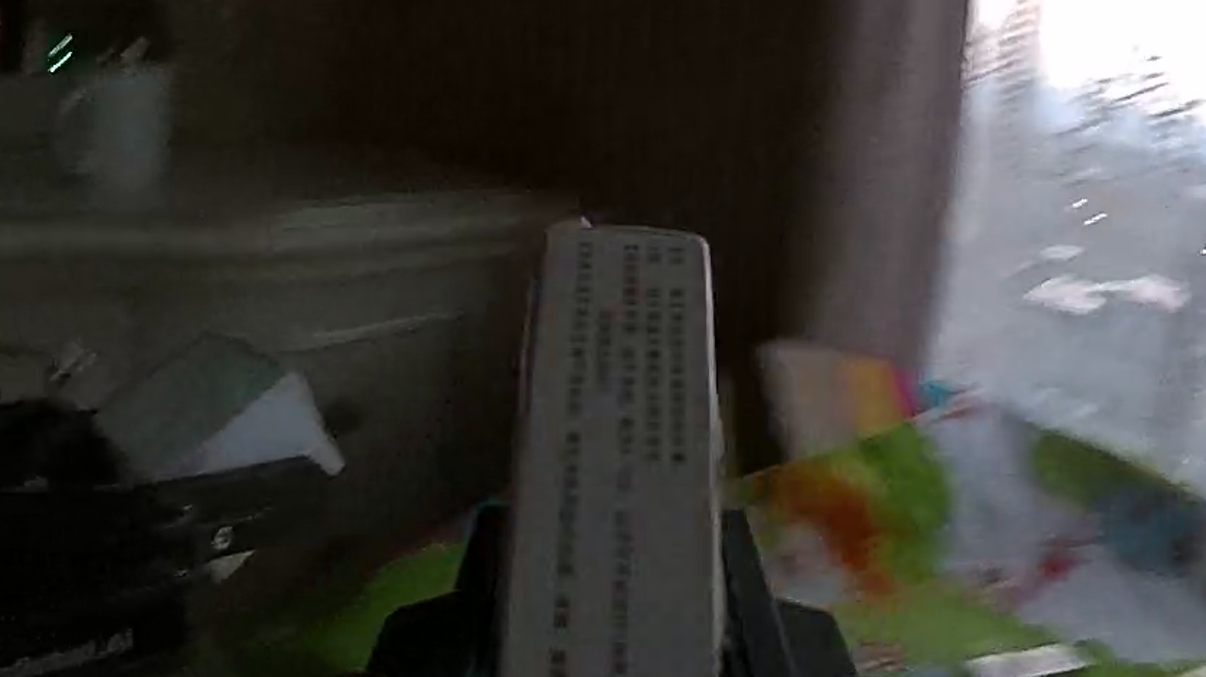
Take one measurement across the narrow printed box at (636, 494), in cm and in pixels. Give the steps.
Physical size ≈ 2.4 cm
Endpoints: (511, 490), (726, 497)
Size in the image = √((726 - 511)² + (497 - 490)²) = 215 px
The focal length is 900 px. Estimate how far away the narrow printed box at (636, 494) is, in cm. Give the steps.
Distance = focal length × physical size / size in the image = 900 × 2.4 / 215 = 10.0 cm
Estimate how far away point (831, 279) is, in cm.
61.4
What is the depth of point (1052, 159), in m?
0.714
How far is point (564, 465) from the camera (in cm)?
10.1
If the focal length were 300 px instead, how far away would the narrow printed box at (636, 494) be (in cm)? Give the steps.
Distance = focal length × physical size / size in the image = 300 × 2.4 / 215 = 3.3 cm
